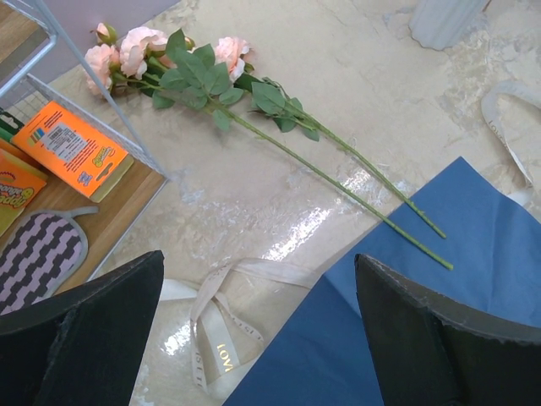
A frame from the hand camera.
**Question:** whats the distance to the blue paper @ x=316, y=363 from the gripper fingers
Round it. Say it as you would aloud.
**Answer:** Sixteen centimetres.

